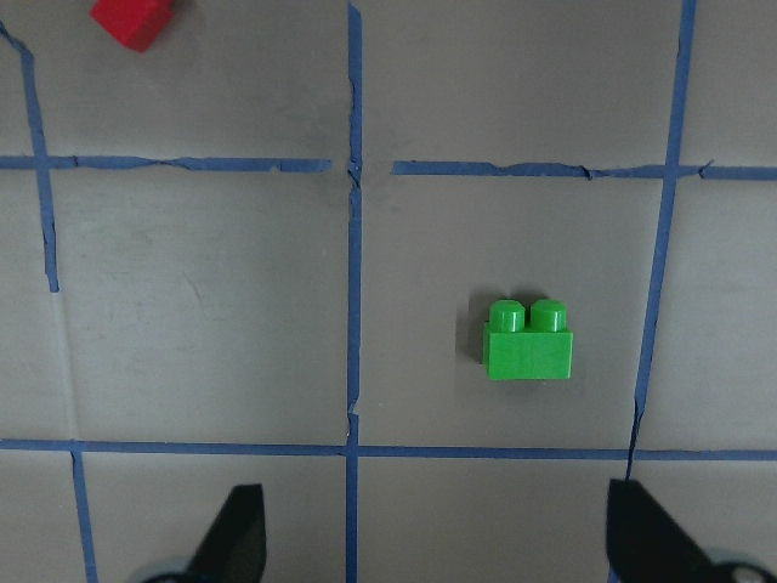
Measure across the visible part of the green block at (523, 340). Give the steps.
Real size ≈ 6.6 cm
Edges: (483, 340), (572, 340)
Apparent size = 572 - 483 = 89 px
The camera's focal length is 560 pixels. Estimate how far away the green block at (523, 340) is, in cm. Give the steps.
Distance from the camera = focal length · real size / apparent size = 560 · 6.6 / 89 = 41.5 cm
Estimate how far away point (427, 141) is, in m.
0.422
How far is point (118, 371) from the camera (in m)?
0.470
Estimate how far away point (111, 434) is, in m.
0.485
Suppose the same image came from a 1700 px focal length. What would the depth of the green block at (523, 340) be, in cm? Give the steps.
Distance from the camera = focal length · real size / apparent size = 1700 · 6.6 / 89 = 126.1 cm
